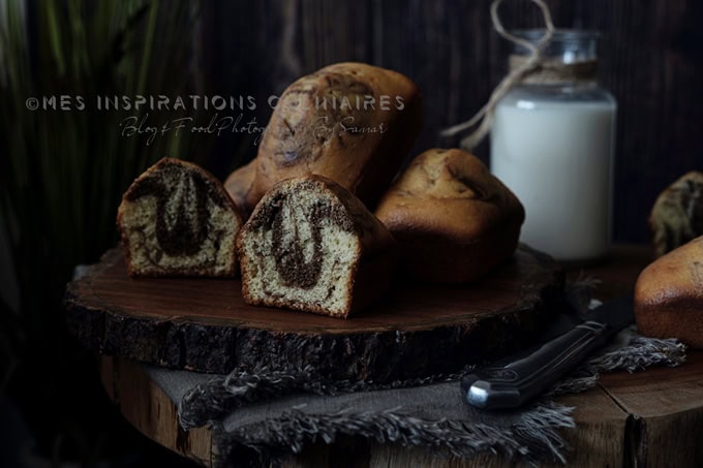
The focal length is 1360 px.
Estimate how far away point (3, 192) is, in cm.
93.9
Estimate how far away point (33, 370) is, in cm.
96.5
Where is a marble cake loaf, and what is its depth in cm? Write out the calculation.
Position in the image: (340, 129)
Edge pixels: (255, 164), (419, 98)
Size in the image = √((419 - 255)² + (164 - 98)²) = 177 px
Actual size ≈ 9.8 cm
Distance = focal length × actual size / size in the image = 1360 × 9.8 / 177 = 75.3 cm
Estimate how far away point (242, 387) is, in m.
0.639
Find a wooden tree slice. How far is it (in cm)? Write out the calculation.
Position in the image: (313, 338)
Edge pixels: (69, 325), (545, 321)
Size in the image = √((545 - 69)² + (325 - 321)²) = 476 px
Actual size ≈ 23.9 cm
Distance = focal length × actual size / size in the image = 1360 × 23.9 / 476 = 68.3 cm
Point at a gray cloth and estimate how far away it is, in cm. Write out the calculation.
Position in the image: (391, 406)
Edge pixels: (180, 418), (684, 356)
Size in the image = √((684 - 180)² + (418 - 356)²) = 508 px
Actual size ≈ 23.7 cm
Distance = focal length × actual size / size in the image = 1360 × 23.7 / 508 = 63.4 cm
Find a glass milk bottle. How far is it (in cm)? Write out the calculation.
Position in the image: (559, 148)
Edge pixels: (555, 32), (566, 259)
Size in the image = √((566 - 555)² + (259 - 32)²) = 227 px
Actual size ≈ 15.0 cm
Distance = focal length × actual size / size in the image = 1360 × 15.0 / 227 = 89.9 cm
